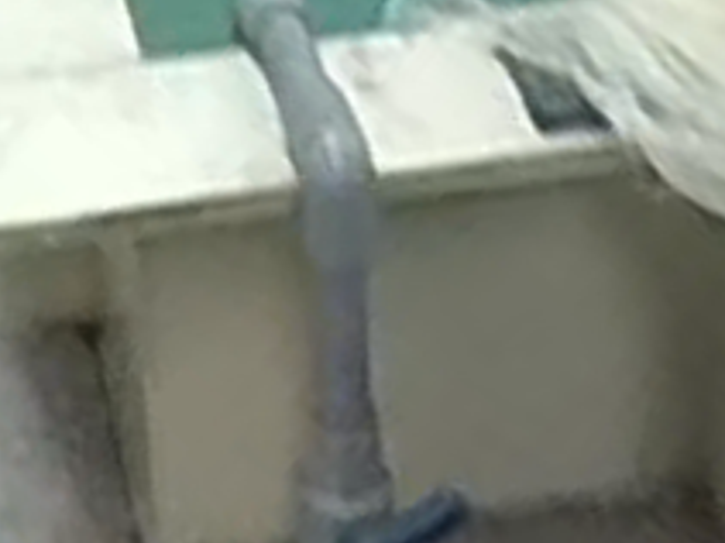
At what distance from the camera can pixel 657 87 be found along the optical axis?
0.901m

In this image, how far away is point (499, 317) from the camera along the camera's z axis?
3.744ft

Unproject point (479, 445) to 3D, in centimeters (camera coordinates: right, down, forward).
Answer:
(5.8, 8.7, 115.4)

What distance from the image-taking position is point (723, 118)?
0.870m

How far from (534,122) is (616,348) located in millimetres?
246

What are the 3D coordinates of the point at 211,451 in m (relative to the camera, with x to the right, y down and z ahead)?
(-0.075, 0.089, 1.126)

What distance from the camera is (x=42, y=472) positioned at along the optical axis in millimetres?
1184

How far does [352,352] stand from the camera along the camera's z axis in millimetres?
915

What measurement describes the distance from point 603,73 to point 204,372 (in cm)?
29.3

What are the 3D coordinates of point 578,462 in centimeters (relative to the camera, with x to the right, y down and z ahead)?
(10.7, 9.5, 115.0)

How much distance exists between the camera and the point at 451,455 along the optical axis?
115.6cm

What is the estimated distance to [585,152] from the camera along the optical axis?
90.9cm

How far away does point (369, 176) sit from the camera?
0.876 metres

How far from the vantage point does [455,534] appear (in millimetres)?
969

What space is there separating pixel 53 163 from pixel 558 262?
31.9 centimetres

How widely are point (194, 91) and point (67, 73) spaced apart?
0.209 feet
